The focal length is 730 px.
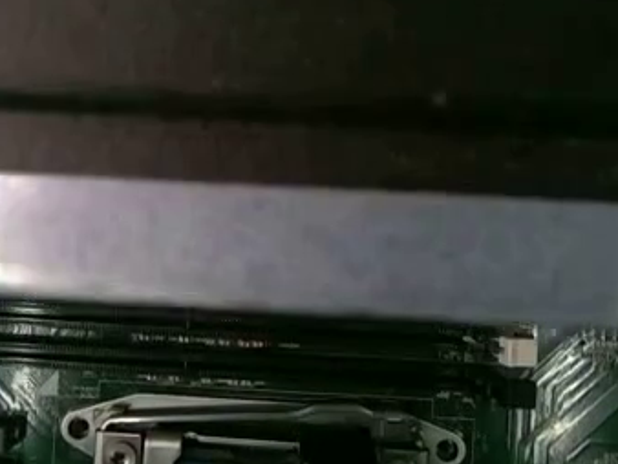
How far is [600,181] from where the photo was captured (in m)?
0.04

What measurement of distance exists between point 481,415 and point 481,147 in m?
0.16

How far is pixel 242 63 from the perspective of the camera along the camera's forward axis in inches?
1.43

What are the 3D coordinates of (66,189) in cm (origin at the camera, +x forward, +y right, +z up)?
(3.7, -1.3, 0.2)

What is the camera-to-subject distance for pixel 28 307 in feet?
0.60

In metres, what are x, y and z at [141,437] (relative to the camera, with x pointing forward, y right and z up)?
(0.183, -0.042, -0.051)

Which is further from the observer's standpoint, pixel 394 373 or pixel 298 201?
pixel 394 373

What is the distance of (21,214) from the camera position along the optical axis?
0.123ft

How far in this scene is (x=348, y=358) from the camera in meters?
0.19

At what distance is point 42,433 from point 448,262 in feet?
0.58

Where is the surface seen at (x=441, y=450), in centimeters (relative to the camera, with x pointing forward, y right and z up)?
(18.9, 3.4, -5.5)

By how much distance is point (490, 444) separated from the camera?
7.45 inches

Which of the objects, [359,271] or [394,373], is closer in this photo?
[359,271]

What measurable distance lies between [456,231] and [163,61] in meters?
0.02

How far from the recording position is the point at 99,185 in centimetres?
3.7

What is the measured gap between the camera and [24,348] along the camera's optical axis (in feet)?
0.61

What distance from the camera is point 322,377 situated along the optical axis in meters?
0.19

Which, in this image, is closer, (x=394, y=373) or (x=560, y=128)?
(x=560, y=128)

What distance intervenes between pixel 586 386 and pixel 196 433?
0.10 m

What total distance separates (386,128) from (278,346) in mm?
153
